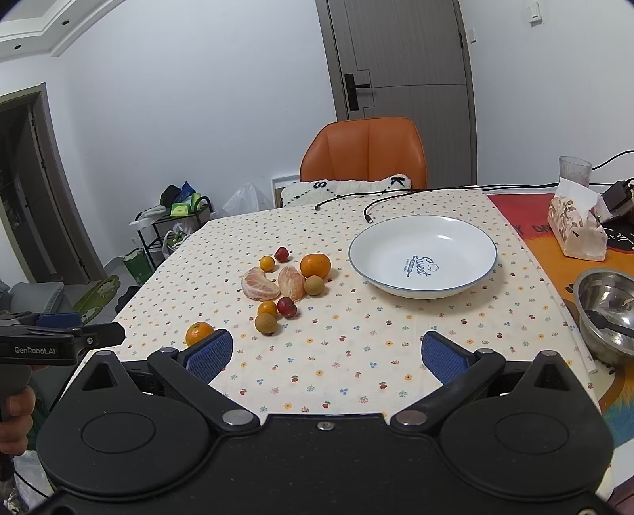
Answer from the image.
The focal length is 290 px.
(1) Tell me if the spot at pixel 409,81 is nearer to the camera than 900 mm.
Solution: nope
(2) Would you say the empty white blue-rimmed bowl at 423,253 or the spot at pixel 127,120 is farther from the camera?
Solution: spot at pixel 127,120
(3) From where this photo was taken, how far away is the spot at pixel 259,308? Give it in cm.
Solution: 37.0
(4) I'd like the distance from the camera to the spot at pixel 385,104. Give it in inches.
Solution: 63.2
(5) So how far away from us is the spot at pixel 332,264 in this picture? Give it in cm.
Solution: 46.3
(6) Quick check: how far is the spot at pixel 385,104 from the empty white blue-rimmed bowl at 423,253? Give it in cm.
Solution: 152.1
